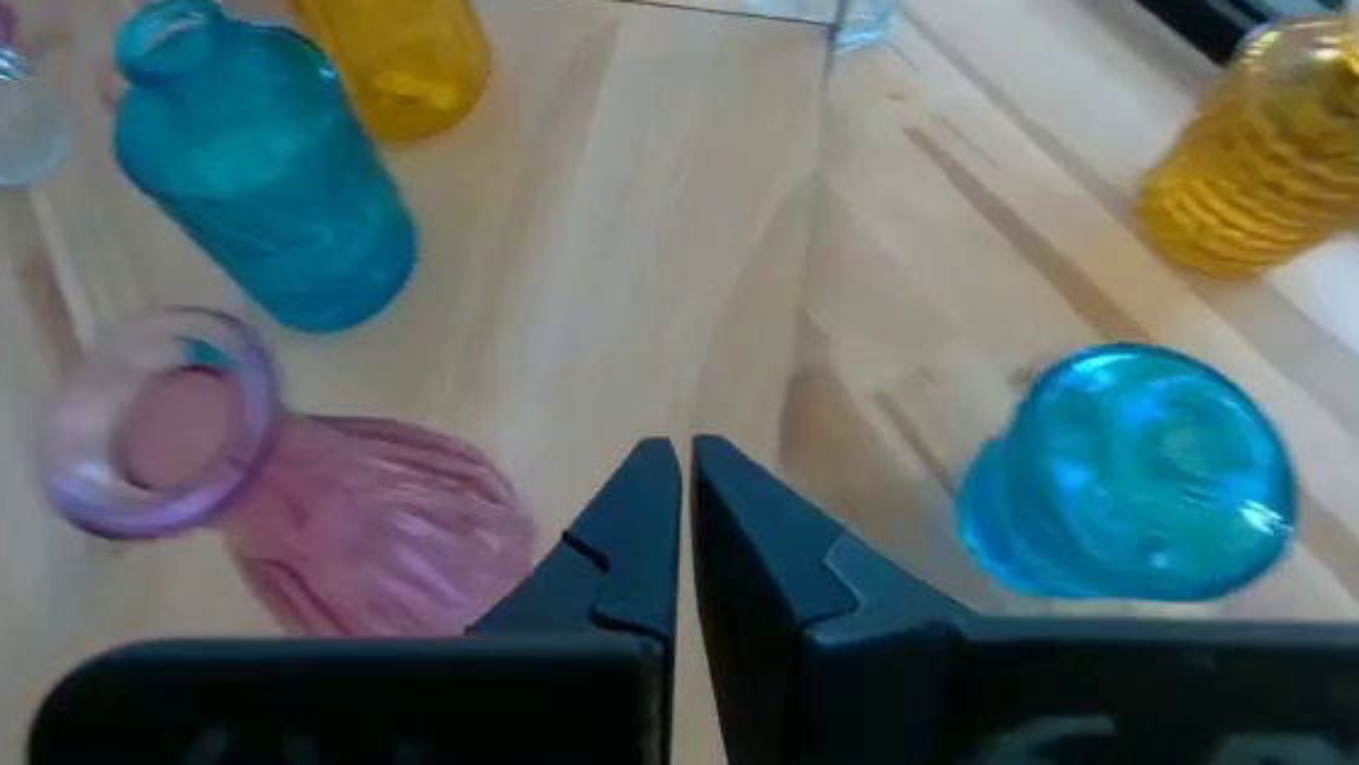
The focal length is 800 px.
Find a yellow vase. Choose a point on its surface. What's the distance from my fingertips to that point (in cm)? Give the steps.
Where the fingertips would meet: pixel (684, 471), depth: about 10.9 cm
Yellow vase: pixel (1260, 179), depth: about 26.8 cm
Forward = object depth - fingertip depth = 26.8 - 10.9 = 15.9 cm
Right of the fingertips: about 21.2 cm
Down from the fingertips: about -7.2 cm
Distance = sqrt(forward^2 + right^2 + down^2) = sqrt(15.9^2 + 21.2^2 + (-7.2)^2) = 27.5 cm
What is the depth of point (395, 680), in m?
0.035
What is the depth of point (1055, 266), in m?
0.321
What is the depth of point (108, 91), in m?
0.392
